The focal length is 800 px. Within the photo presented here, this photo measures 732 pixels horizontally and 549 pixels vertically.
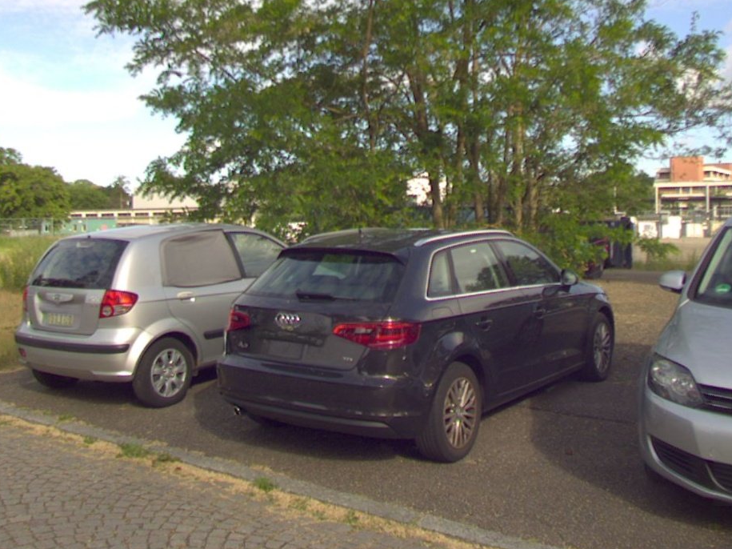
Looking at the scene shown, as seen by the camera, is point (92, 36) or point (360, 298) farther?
point (92, 36)

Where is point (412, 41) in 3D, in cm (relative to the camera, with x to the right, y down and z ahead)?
(59, -290, 1003)

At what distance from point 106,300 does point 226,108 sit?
4255 millimetres

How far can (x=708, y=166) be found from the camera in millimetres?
14102

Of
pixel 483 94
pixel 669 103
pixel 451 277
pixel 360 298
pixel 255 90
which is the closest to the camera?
pixel 360 298

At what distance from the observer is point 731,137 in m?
15.3

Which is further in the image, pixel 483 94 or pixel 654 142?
pixel 483 94

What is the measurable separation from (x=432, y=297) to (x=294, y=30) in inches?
251

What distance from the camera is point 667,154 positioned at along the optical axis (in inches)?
553

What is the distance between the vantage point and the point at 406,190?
456 inches

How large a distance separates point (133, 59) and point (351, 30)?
9.89 feet

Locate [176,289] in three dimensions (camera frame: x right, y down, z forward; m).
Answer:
(-1.61, 0.12, 6.72)

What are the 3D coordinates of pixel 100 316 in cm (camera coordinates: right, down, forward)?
(-212, 33, 633)

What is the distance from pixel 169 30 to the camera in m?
11.2

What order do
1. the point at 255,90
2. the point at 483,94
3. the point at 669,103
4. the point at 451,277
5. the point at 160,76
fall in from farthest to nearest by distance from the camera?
the point at 669,103 > the point at 483,94 > the point at 160,76 > the point at 255,90 > the point at 451,277

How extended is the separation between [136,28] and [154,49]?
784 millimetres

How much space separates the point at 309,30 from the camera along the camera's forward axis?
419 inches

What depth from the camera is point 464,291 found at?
17.5 feet

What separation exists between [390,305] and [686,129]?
557 inches

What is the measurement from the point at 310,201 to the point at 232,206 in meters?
1.12

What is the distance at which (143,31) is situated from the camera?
10808 mm

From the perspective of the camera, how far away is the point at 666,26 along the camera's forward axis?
15611 millimetres

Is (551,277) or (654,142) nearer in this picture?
(551,277)
